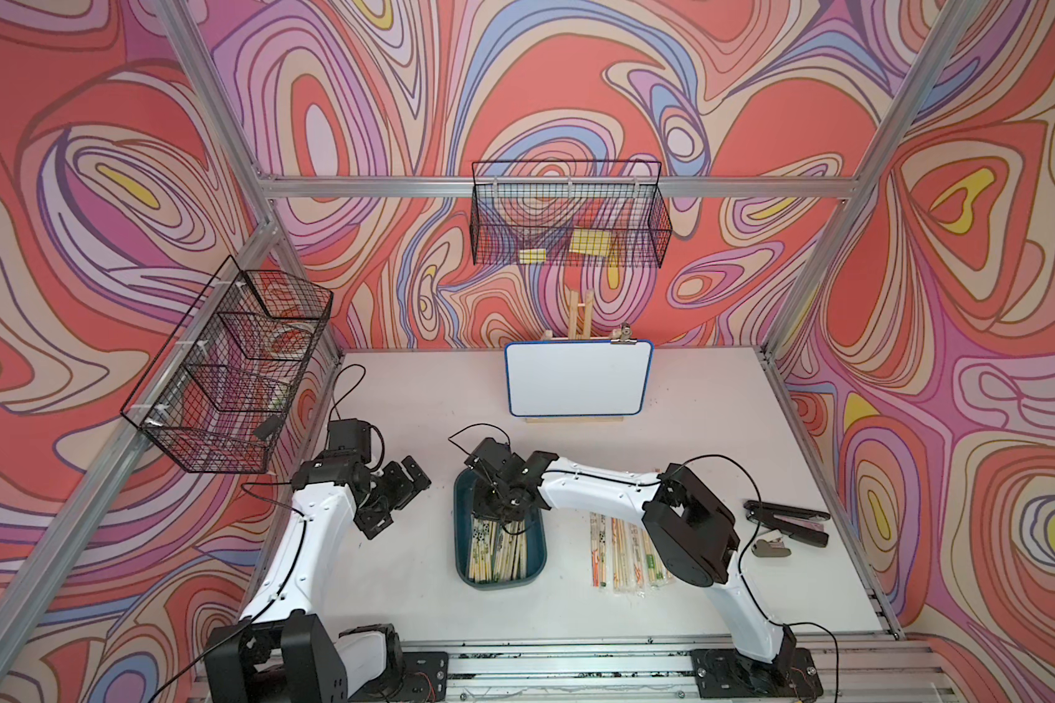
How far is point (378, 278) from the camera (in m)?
1.096
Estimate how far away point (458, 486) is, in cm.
90.6
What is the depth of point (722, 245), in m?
1.039
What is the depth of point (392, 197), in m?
0.951
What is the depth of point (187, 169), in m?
0.746
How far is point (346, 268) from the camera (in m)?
1.074
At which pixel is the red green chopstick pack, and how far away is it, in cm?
(620, 535), 90.2 cm
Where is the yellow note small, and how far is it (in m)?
(526, 257), 0.844 m
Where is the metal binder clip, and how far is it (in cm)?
(621, 336), 88.3 cm
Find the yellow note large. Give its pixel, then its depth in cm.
(585, 241), 91.3 cm
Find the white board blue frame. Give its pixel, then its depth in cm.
(563, 378), 96.4 cm
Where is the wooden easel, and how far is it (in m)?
(573, 336), 0.916 m
